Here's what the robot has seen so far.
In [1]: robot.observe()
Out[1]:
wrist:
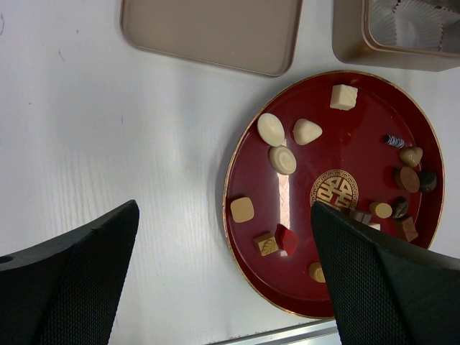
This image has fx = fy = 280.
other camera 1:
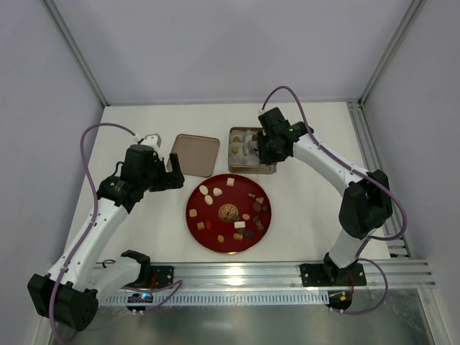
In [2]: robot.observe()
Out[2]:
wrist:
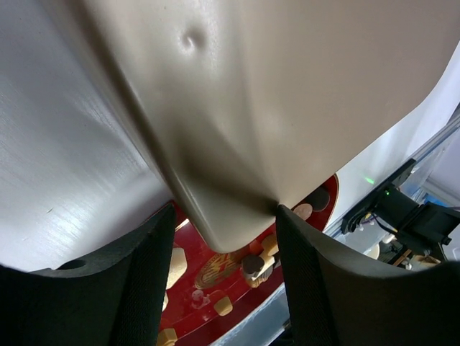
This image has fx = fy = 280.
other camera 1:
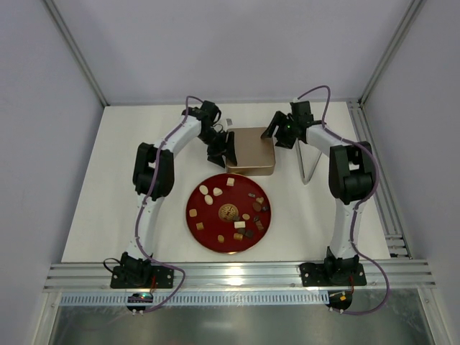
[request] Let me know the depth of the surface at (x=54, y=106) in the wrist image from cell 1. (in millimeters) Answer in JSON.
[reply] {"result_mm": 274}
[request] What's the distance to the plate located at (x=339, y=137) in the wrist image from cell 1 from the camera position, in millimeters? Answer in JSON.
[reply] {"result_mm": 349}
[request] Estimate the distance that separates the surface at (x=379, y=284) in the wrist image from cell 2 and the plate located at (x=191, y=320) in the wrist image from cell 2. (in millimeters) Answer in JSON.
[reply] {"result_mm": 349}
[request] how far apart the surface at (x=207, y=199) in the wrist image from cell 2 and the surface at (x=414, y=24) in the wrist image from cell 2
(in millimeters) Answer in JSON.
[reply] {"result_mm": 126}
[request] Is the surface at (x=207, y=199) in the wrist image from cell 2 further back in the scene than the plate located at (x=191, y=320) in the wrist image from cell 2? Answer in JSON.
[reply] {"result": false}
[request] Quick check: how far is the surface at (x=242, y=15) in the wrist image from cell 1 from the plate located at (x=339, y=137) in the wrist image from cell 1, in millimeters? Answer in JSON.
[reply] {"result_mm": 182}
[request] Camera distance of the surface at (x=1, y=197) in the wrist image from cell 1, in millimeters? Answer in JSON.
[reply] {"result_mm": 271}
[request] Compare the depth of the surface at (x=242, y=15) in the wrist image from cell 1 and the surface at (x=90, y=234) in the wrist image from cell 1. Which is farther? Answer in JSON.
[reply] {"result": "surface at (x=242, y=15) in the wrist image from cell 1"}
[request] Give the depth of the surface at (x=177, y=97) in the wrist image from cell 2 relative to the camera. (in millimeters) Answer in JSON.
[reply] {"result_mm": 85}
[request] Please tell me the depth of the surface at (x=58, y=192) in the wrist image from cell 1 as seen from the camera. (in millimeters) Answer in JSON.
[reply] {"result_mm": 283}
